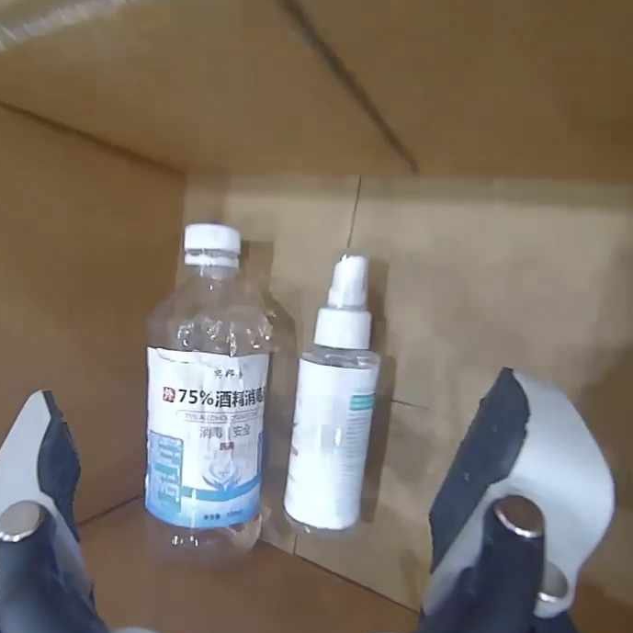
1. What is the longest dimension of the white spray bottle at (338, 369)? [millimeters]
135 millimeters.
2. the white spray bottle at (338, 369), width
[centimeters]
I'd say 3.7 centimeters.
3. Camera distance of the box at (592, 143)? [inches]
Maybe 5.2 inches.
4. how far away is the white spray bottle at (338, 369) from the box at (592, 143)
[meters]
Looks like 0.125 meters.
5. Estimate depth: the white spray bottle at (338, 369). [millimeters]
It's 207 millimeters away.
